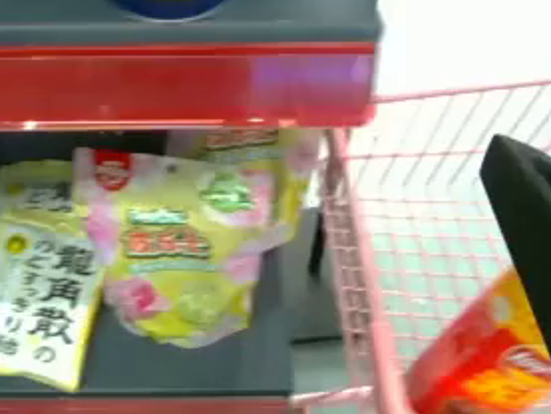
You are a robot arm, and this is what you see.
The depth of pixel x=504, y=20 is 191.9 cm.
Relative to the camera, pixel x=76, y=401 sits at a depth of 61.6 cm.
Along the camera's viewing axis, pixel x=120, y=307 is 64.2 cm out.
